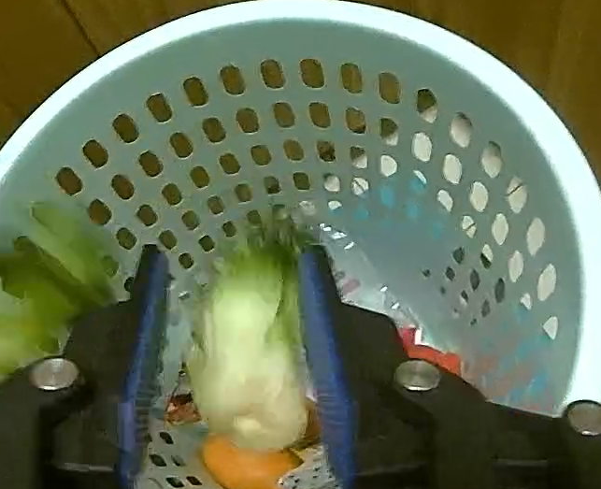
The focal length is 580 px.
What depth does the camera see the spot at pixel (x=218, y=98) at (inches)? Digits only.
11
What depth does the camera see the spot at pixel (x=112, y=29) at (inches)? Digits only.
20
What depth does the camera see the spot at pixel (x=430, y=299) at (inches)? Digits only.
15
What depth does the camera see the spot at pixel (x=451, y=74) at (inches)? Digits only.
9
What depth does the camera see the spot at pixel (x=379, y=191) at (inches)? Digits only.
13
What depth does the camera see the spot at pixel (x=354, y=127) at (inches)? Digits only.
12
